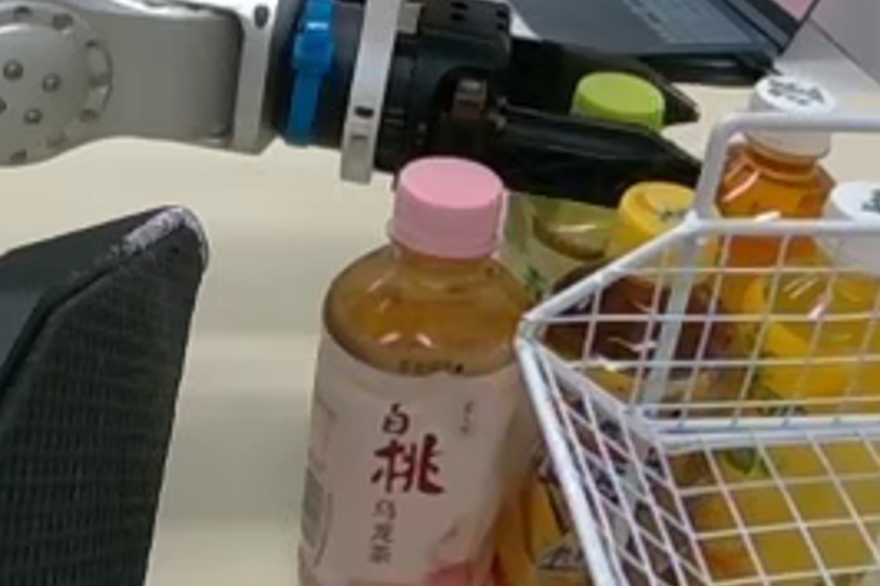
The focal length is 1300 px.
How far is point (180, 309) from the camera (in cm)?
9.6
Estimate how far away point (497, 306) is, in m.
0.373
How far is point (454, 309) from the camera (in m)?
0.369
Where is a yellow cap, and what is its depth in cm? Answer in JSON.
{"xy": [643, 203], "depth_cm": 39.9}
